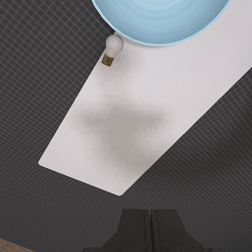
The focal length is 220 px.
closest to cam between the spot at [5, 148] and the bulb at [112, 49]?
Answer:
The bulb at [112, 49]
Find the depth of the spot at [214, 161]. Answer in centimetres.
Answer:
50.2 centimetres
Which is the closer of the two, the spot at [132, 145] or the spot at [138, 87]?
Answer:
The spot at [138, 87]
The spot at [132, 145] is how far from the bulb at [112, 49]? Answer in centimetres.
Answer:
21.6 centimetres
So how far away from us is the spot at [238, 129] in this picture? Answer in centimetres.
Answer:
44.8 centimetres
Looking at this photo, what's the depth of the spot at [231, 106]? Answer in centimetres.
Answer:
41.5 centimetres
